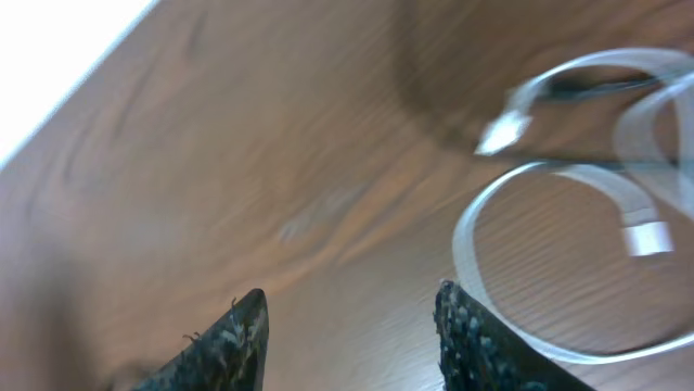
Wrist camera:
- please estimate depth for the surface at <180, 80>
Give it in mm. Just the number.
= 360
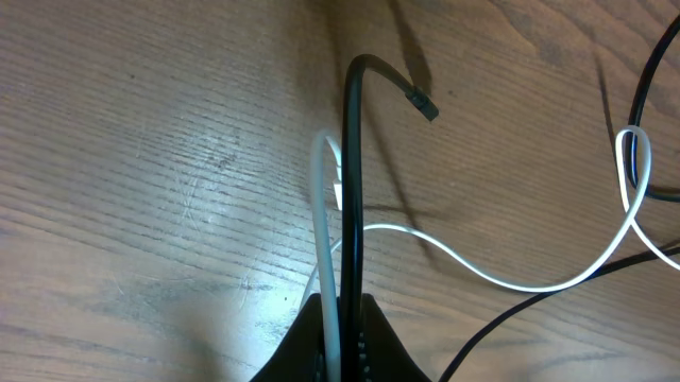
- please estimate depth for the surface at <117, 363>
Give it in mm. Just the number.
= 226
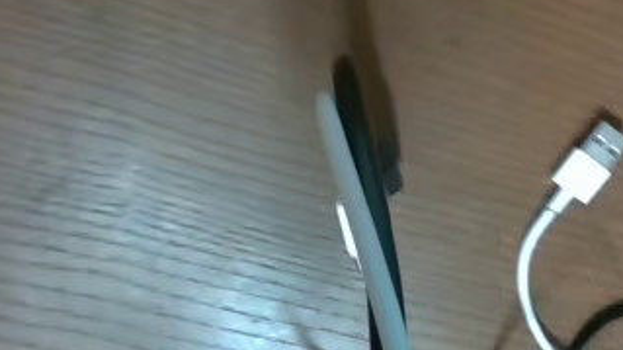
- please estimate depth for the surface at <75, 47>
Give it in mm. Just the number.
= 191
